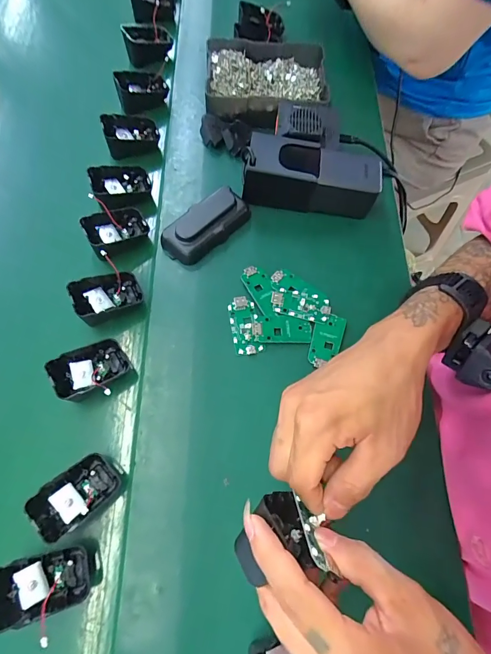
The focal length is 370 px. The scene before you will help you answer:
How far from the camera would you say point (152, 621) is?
0.299 m

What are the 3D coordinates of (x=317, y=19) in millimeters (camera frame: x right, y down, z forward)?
(130, -555, 667)

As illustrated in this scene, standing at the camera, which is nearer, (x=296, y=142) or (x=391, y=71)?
(x=296, y=142)

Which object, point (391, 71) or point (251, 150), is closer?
point (251, 150)

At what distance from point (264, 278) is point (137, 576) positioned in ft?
0.999

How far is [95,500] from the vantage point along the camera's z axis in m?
0.331

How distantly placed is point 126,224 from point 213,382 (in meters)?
0.215

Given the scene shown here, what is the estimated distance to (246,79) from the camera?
51.4cm

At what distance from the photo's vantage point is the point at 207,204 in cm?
43.6

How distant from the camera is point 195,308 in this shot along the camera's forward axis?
40.4cm

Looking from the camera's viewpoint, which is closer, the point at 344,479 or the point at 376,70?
the point at 344,479

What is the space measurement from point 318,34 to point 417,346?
0.705 metres

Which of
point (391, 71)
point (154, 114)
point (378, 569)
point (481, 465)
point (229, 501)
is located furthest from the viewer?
point (391, 71)

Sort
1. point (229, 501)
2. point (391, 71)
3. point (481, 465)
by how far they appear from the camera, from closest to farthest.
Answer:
point (481, 465) → point (229, 501) → point (391, 71)

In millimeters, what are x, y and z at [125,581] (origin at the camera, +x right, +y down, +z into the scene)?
(-99, 211, 306)

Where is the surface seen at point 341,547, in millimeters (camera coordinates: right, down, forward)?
(56, 130, 217)

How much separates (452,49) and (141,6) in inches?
17.85

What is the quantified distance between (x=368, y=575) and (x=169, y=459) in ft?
0.650

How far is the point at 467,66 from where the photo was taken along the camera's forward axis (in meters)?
0.556

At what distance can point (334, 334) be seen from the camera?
1.305 ft

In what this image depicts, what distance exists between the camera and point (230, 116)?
47.9 cm

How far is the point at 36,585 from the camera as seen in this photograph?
0.300 m

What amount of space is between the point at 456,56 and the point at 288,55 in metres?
0.219
